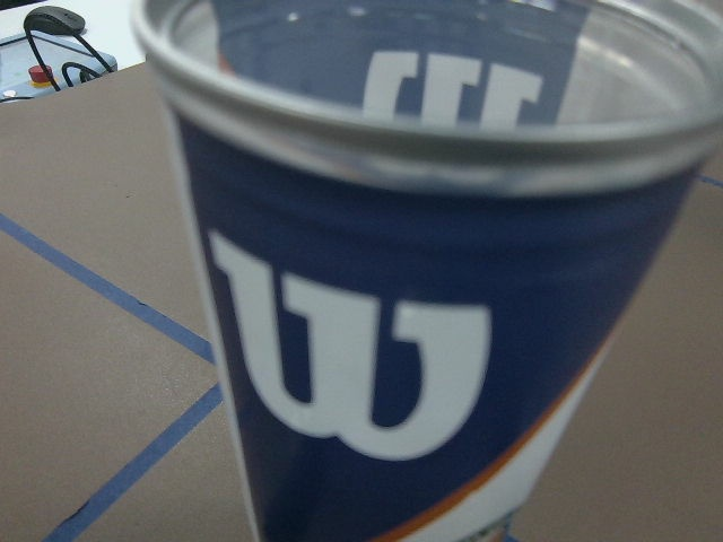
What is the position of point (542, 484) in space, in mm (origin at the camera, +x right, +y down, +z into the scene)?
(84, 98, 243)

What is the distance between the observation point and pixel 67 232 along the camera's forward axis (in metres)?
0.365

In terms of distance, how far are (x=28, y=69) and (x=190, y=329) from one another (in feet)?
2.034

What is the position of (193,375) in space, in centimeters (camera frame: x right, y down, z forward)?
(-9.0, 5.5, 28.0)

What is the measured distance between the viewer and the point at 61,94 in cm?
52.7

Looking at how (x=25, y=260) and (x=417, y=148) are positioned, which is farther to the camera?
(x=25, y=260)

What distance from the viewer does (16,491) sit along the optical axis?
229 millimetres

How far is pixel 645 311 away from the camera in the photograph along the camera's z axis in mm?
334

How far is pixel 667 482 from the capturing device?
24.7 centimetres

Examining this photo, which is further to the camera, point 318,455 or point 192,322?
point 192,322

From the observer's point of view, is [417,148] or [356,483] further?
[417,148]

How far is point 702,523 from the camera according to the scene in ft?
0.763

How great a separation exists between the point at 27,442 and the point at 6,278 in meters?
0.130

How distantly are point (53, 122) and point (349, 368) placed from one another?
19.02 inches

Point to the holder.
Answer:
[418, 293]

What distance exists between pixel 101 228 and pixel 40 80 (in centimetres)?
48.7

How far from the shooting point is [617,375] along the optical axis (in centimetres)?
29.4

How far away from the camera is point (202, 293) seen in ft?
1.043
